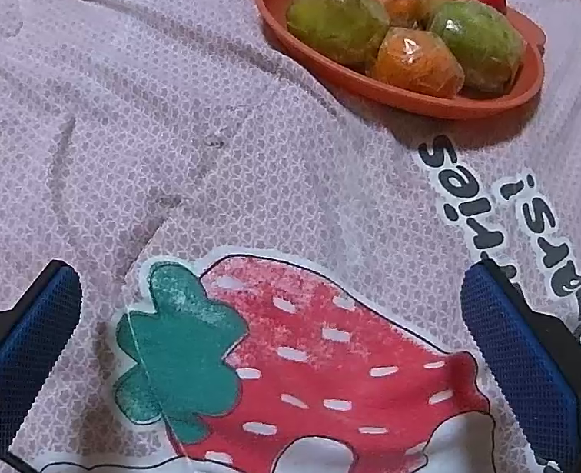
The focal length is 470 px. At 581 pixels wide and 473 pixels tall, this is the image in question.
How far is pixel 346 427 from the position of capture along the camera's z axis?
5.33 inches

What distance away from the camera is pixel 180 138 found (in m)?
0.176

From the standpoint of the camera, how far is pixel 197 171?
17.1cm

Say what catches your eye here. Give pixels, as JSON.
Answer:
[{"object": "orange plate", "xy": [507, 101]}]

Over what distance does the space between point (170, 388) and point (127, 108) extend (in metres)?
0.110

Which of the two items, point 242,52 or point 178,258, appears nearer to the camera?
point 178,258

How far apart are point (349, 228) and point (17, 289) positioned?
4.67 inches

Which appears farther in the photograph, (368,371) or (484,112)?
(484,112)

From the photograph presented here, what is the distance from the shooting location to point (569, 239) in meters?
0.184

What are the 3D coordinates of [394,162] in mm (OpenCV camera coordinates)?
(44, -30, 193)

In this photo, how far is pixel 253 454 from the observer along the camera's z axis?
5.19 inches

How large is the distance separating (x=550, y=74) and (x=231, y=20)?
176mm

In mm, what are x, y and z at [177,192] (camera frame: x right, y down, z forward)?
(-40, -15, 164)

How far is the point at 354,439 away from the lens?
0.132 meters

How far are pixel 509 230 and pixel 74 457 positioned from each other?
17.9 centimetres

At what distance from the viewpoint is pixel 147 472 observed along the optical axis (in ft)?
0.412

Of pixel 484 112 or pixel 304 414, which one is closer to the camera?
pixel 304 414

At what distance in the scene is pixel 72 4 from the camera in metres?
0.205
